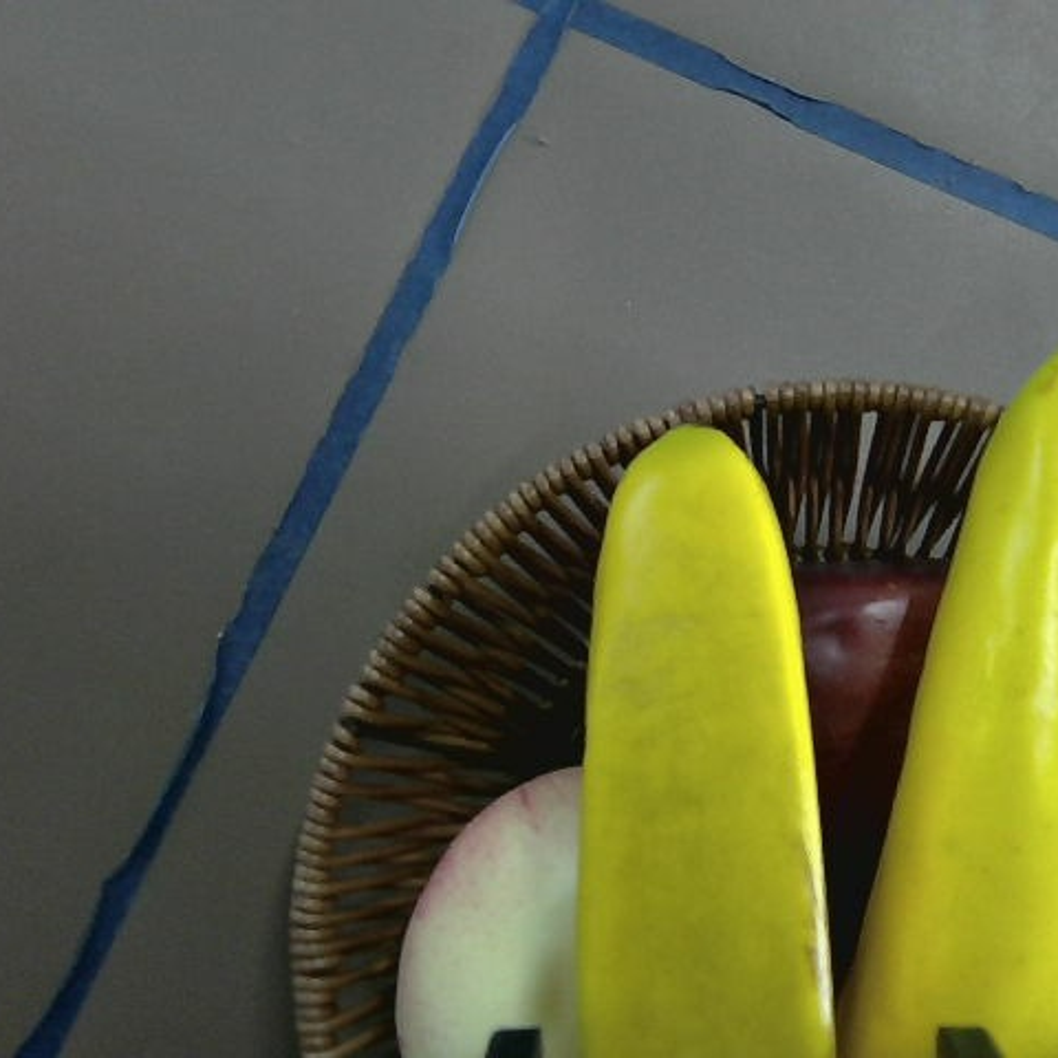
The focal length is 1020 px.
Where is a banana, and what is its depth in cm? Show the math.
Location: (702, 904)
Endpoints: (588, 747), (810, 739)
Apparent size = sqrt((810 - 588)^2 + (747 - 739)^2) = 222 px
Actual size ≈ 3.5 cm
Distance from the camera = focal length * actual size / apparent size = 1020 * 3.5 / 222 = 16.1 cm
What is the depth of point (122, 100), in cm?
27.3
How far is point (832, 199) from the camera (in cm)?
27.1
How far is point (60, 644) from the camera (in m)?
0.262
